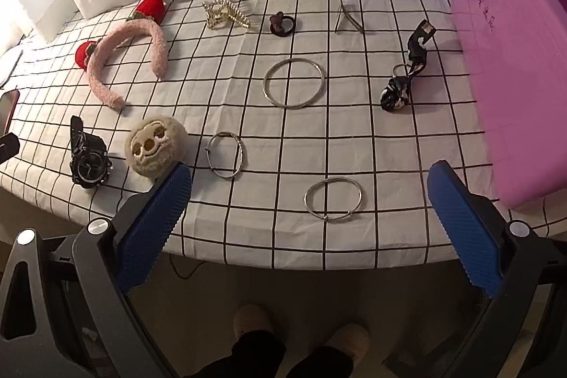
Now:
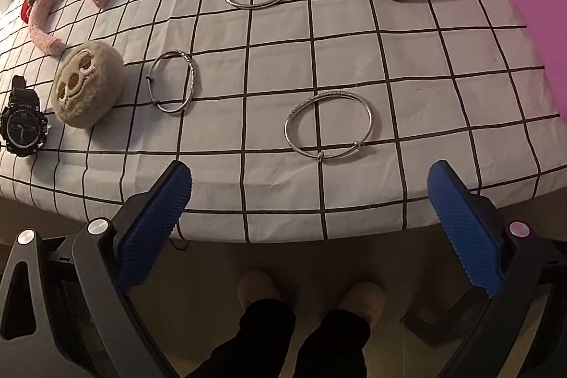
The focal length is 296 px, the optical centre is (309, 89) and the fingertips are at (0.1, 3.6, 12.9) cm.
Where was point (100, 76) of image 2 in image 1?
[172, 145]
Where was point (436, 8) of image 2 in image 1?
[418, 119]
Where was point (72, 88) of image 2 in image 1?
[148, 149]
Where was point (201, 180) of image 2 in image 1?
[245, 225]
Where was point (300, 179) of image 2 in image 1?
[311, 230]
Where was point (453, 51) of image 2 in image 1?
[424, 152]
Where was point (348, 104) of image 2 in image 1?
[346, 186]
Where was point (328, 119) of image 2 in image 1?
[333, 194]
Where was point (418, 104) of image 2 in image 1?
[393, 189]
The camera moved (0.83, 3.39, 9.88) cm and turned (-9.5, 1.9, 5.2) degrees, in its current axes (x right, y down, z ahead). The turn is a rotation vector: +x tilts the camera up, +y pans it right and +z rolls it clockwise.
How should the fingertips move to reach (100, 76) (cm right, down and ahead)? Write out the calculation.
Same point in image 1: (172, 145)
Lens distortion: too large to triangulate
Depth by eye ≈ 17.5 cm
Right of the camera ≈ -15.2 cm
Down from the camera ≈ -0.9 cm
From the fingertips = (right, down, depth) − fingertips = (-15.2, -0.9, 17.5) − (0.1, 3.6, 12.9) = (-15.3, -4.5, 4.6) cm
Between the fingers? no
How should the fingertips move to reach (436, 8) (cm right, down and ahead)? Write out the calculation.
Same point in image 1: (418, 119)
Lens distortion: too large to triangulate
Depth by eye ≈ 20.8 cm
Right of the camera ≈ 9.8 cm
Down from the camera ≈ -6.2 cm
From the fingertips = (right, down, depth) − fingertips = (9.8, -6.2, 20.8) − (0.1, 3.6, 12.9) = (9.7, -9.8, 7.9) cm
Between the fingers? no
